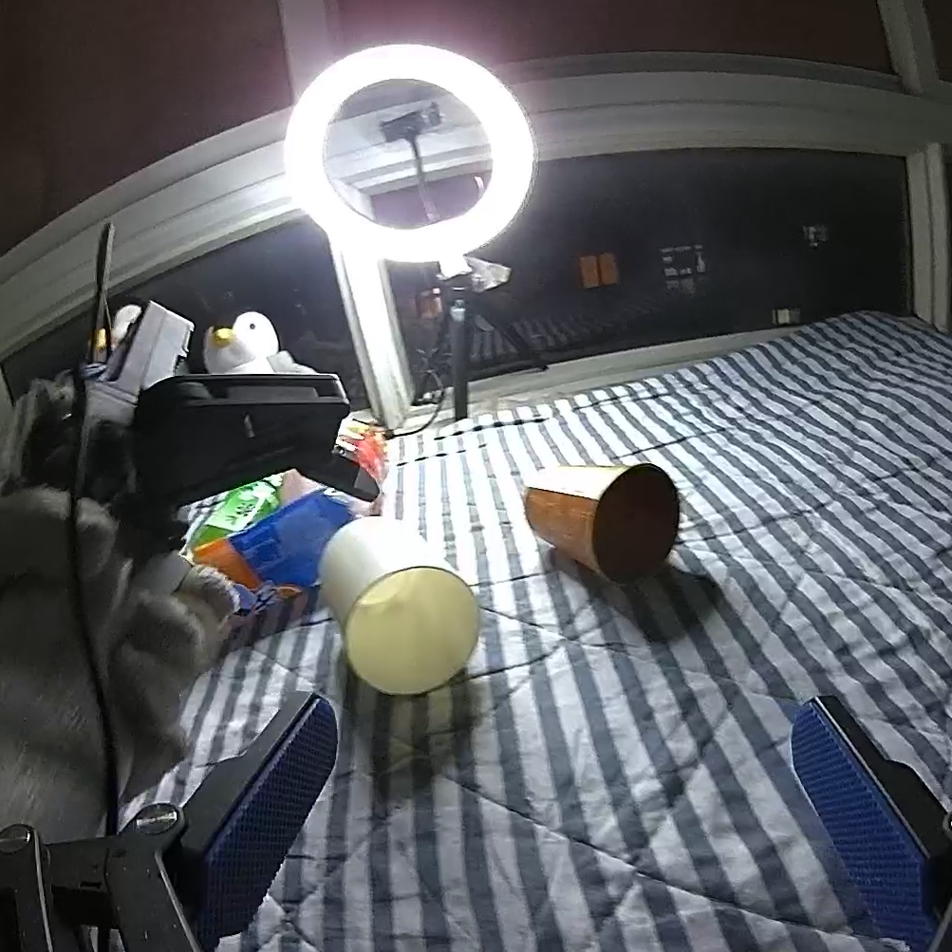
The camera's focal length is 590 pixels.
Looking from the camera, where would a wedge on the brown cup at (619, 536) stop it from drifting sideways into the cream-white cup at (408, 618), right or left?
Answer:
Left.
If the box drawn around the brown cup at (619, 536) is expanded until it covers the cream-white cup at (408, 618) too, which vertical edge of the box stays where it was, the right or left one?
Answer:
Right.
